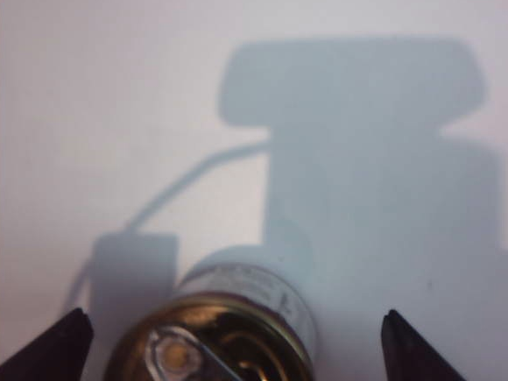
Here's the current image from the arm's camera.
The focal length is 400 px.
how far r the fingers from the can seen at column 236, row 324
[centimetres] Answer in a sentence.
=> The gap between the jaw tips and the can seen at column 236, row 324 is about 0.2cm.
